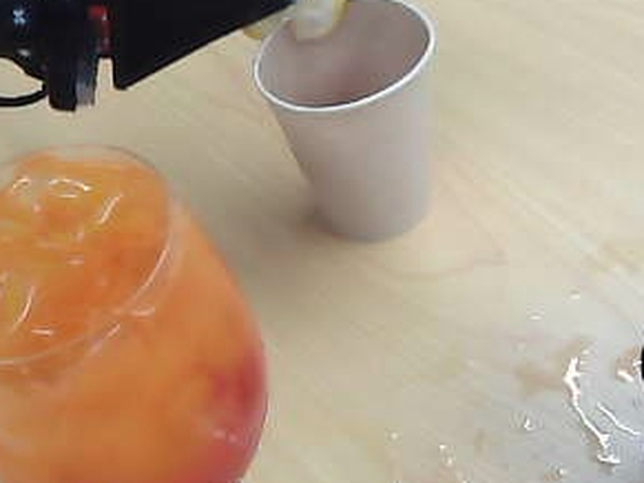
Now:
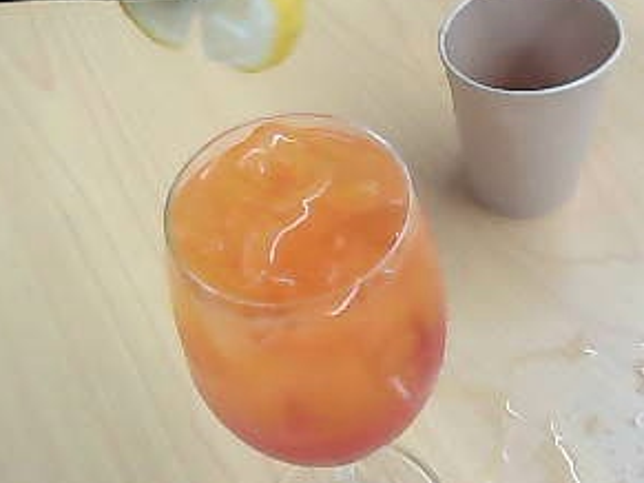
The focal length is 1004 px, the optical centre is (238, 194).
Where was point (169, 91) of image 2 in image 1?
hidden
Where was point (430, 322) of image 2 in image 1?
[230, 349]
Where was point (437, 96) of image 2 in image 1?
[280, 135]
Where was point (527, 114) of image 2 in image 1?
[355, 128]
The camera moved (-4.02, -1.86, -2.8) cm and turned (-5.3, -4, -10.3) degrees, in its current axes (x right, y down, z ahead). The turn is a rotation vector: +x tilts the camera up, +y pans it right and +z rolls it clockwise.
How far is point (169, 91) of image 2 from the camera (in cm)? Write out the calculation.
Same point in image 1: hidden, so can't triangulate
Depth by eye: about 59.5 cm
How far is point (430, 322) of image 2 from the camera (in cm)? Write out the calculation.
Same point in image 1: (230, 349)
Lens distortion: small
With the camera's turn undone = (230, 349) rotated by (5.3, 4, 10.3) degrees = (280, 258)
Parallax in x = 280 - 430 = -150 px
Pixels from centre = 280 - 238 = 42 px
Depth = (focal length * move right - pixels from centre * move ahead) / parallax = (1004 * (-4.02) - 42 * (-2.8)) / (-150) = (-4036.08 - (-117.6)) / (-150) = -3918.48 / (-150) = 26.1 cm
